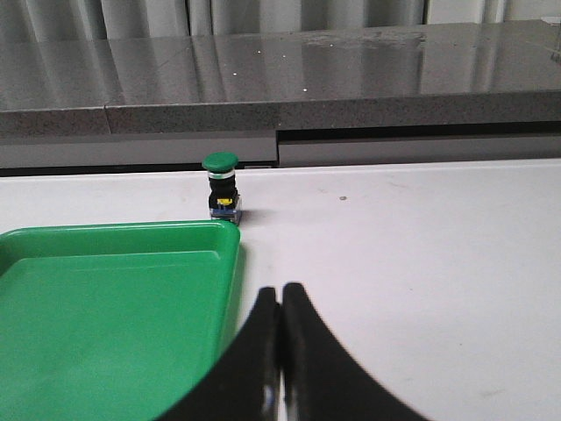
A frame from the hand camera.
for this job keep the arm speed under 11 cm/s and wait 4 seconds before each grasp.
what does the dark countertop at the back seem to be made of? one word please stone
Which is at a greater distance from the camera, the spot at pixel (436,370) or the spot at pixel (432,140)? spot at pixel (432,140)
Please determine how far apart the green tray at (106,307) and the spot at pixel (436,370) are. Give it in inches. 10.6
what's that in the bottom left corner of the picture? a green tray
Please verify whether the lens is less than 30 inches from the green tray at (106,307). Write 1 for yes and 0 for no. 1
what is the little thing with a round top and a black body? it looks like a push button switch.
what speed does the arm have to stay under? the arm has to stay under 11 cm/s.
